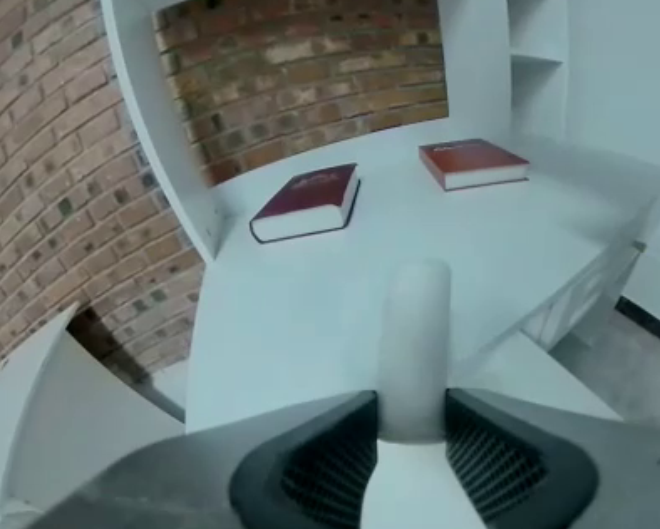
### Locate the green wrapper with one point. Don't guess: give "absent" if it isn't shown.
absent

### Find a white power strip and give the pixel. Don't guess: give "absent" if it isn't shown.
absent

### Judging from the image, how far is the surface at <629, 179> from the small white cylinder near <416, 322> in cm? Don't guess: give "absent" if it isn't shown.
about 60.3 cm

